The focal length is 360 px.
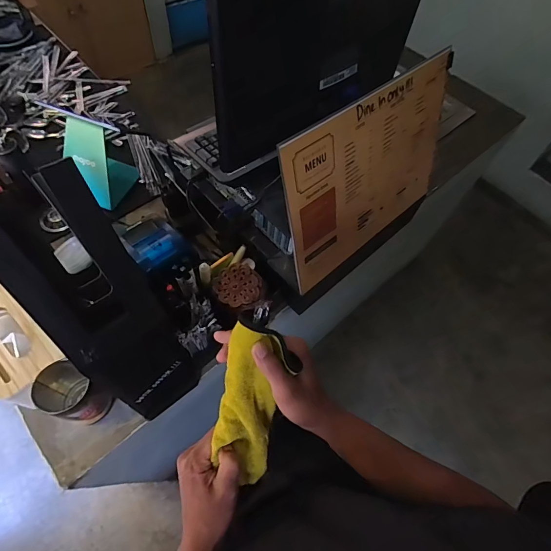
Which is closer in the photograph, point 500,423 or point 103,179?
point 103,179

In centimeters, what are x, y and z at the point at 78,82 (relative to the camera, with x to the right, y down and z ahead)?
(-60.7, -59.7, 110.1)

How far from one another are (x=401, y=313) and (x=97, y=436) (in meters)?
1.469

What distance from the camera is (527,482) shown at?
1.273 m

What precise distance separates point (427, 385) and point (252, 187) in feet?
4.508

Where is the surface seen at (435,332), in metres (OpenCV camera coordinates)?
(0.788, 0.280, 1.759)

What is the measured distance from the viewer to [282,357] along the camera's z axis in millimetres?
378

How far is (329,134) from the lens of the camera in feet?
1.708

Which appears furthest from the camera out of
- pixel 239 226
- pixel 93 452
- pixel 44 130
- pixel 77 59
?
pixel 77 59

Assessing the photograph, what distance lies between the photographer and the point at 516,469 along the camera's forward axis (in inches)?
51.93

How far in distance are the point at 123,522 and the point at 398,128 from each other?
5.101ft

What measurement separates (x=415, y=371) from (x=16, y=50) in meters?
1.987

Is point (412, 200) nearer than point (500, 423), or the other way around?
point (412, 200)

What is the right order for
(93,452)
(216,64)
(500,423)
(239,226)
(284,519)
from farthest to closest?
(500,423), (239,226), (93,452), (216,64), (284,519)

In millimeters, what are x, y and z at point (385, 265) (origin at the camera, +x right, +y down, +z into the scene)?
(546, -52, 1770)

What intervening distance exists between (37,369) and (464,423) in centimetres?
157.2

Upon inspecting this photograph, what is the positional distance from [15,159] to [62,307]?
59.6cm

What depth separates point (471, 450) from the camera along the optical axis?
1.425m

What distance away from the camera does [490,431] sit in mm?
1446

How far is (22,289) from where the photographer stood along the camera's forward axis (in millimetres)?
351

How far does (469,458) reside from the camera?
1412 mm

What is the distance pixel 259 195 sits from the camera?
68.2cm

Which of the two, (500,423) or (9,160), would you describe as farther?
(500,423)
